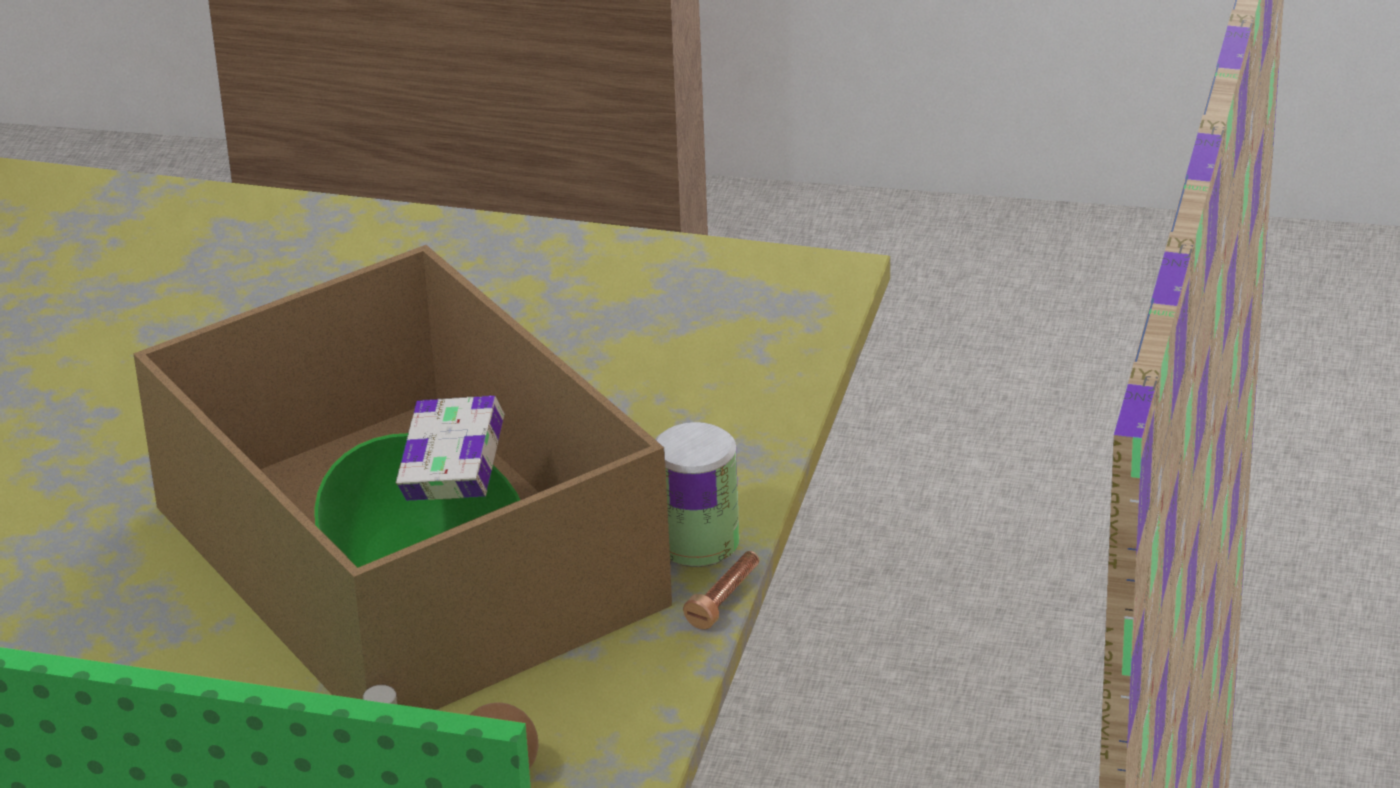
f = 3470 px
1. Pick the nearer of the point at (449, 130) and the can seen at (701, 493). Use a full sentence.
When the point at (449, 130) and the can seen at (701, 493) are compared by distance to the camera, the closer is the can seen at (701, 493).
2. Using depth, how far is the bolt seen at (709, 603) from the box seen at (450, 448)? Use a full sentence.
The estimated distance from the box seen at (450, 448) to the bolt seen at (709, 603) is 0.3 metres.
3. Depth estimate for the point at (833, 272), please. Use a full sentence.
The estimated depth of the point at (833, 272) from the camera is 3.5 metres.
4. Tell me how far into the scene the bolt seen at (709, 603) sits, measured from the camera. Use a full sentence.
Seen from the camera, the bolt seen at (709, 603) lies at a depth of 3.0 metres.
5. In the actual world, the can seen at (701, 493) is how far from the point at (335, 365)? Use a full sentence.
Taking depth into account, the can seen at (701, 493) and the point at (335, 365) are 0.4 metres apart.
